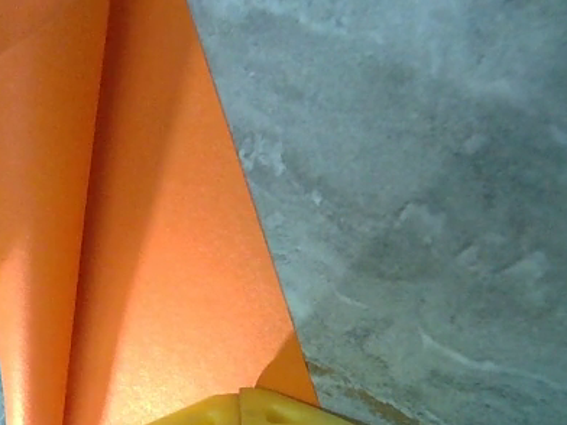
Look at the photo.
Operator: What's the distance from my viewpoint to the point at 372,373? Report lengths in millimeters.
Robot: 76 millimeters
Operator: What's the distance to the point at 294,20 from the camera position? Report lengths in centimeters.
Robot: 7 centimeters
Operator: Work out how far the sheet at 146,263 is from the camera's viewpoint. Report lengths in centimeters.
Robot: 10 centimeters
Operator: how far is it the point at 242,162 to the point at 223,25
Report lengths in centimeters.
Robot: 2 centimeters
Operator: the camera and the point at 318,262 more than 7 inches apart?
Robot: nope
